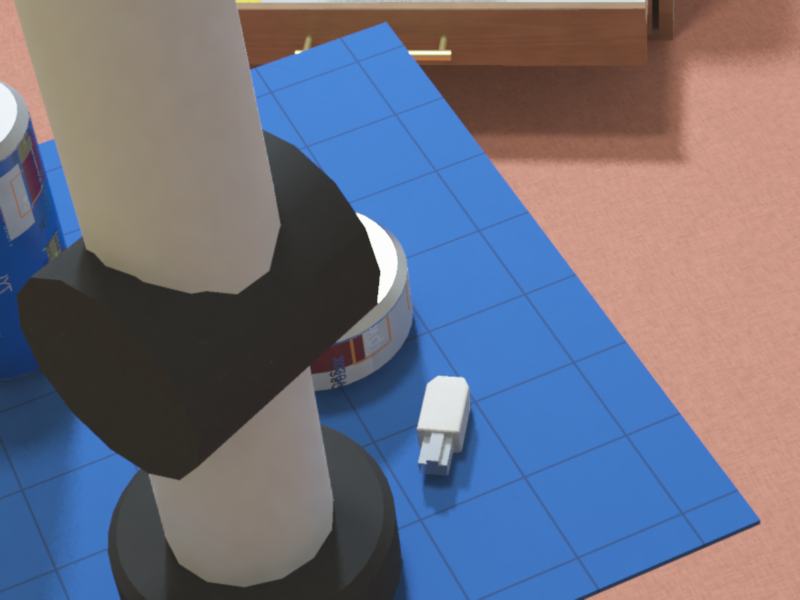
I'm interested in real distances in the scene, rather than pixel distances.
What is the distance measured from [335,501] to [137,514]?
0.08m

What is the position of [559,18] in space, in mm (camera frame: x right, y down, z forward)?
(165, -291, 2220)

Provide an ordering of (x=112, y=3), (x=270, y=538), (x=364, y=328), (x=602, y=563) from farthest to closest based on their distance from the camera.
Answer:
(x=364, y=328)
(x=602, y=563)
(x=270, y=538)
(x=112, y=3)

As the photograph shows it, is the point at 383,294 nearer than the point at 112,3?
No

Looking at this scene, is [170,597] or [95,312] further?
[170,597]

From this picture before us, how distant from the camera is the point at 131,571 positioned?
0.80 m

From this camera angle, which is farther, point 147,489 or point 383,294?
point 383,294

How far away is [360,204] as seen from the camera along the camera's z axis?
3.217 ft

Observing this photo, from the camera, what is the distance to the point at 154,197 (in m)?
0.65

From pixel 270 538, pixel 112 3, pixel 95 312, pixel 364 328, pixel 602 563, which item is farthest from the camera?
pixel 364 328

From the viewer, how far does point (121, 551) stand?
806mm

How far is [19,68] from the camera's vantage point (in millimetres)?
2526

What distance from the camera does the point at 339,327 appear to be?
0.73 meters

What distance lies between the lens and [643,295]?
2173 millimetres

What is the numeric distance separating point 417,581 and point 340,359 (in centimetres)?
10.7

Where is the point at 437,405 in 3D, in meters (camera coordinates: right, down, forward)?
(0.015, 0.043, 0.872)

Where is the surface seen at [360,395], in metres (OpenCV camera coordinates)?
(-0.017, 0.040, 0.898)

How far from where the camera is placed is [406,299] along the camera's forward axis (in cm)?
90.3

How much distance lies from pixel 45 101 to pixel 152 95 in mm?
42

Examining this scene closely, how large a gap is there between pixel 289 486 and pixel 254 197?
13.2cm

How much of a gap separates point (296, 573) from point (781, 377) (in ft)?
4.43

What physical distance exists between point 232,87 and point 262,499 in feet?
0.57

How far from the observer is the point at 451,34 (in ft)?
7.39
